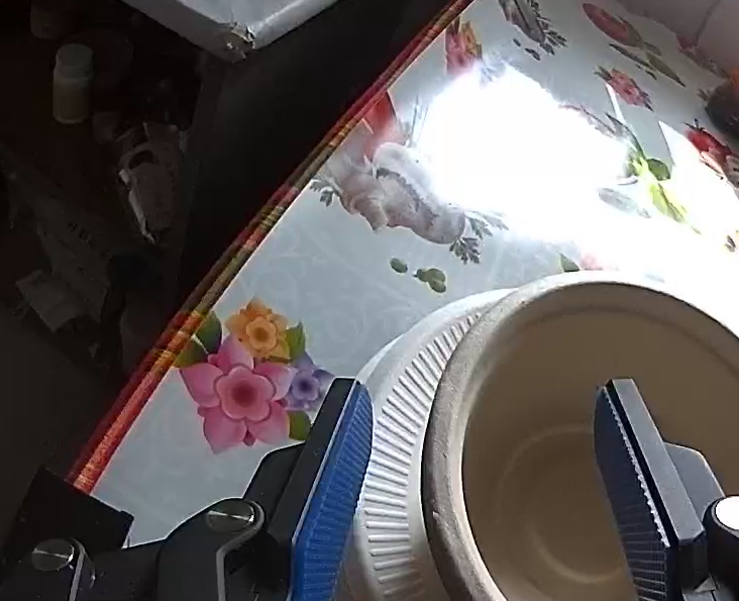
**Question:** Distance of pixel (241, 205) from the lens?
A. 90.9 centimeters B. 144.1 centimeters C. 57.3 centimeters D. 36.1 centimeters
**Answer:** C.

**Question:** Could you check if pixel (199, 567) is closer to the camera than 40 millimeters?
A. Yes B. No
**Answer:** B.

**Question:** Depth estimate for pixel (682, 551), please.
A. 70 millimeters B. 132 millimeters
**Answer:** A.

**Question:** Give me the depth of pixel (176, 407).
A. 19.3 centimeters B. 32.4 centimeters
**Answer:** A.

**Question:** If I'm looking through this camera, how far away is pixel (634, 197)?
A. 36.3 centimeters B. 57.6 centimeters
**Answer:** A.

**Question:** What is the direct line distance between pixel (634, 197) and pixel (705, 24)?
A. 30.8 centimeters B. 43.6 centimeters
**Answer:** B.

